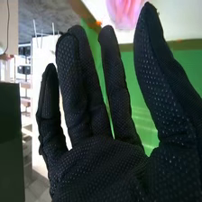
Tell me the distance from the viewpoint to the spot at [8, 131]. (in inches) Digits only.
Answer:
19.1
